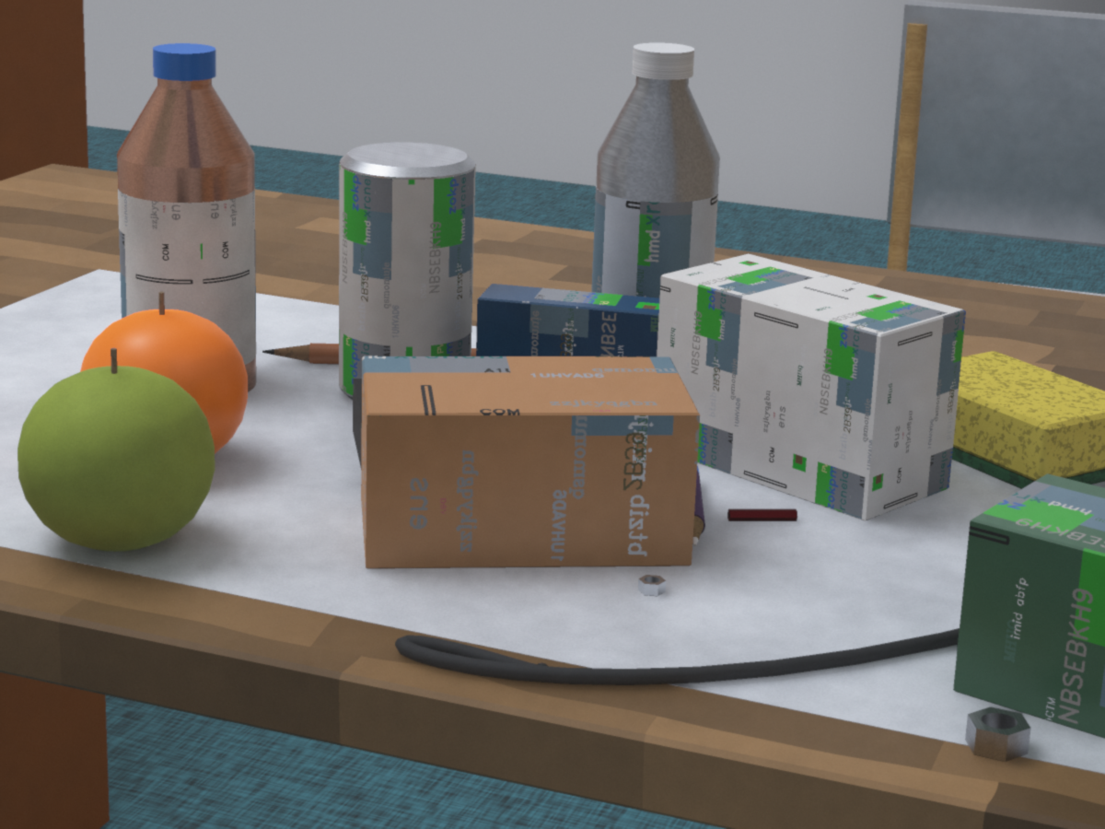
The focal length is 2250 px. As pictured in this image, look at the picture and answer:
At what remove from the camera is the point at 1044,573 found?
78.9 cm

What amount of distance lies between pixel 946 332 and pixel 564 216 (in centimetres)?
451.0

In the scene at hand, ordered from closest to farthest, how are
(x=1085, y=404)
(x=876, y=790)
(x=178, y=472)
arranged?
1. (x=876, y=790)
2. (x=178, y=472)
3. (x=1085, y=404)

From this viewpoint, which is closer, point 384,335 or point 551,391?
point 551,391

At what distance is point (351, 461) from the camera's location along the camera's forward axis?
1.037 meters

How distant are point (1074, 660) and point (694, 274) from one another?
31.6cm

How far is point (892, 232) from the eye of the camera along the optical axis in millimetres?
3217

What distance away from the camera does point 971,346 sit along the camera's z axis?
1.248 meters

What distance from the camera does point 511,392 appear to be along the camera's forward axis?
925 mm

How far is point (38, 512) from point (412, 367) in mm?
166

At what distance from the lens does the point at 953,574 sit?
0.931 m

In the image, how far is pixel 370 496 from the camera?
905 millimetres

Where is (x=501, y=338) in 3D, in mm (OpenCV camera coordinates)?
(-24, -36, 1074)

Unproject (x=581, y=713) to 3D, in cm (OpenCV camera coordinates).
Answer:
(1.0, 10.6, 79.7)

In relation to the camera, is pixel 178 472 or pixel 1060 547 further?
pixel 178 472

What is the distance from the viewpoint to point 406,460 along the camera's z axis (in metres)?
0.901

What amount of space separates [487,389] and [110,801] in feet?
6.012

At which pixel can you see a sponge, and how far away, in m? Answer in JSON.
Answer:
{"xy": [1028, 422], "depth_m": 1.020}
